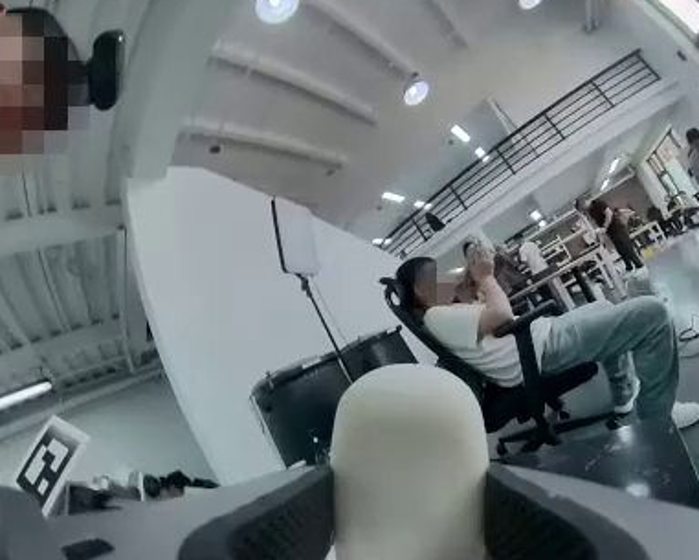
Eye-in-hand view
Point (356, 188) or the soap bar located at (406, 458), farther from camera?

Point (356, 188).

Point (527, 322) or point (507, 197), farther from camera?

Point (507, 197).

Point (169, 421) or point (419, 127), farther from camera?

Point (419, 127).

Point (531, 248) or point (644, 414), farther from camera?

Point (531, 248).

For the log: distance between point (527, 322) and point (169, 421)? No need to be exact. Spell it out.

Fifteen feet.

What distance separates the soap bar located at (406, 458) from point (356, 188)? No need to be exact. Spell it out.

Twenty-six feet.

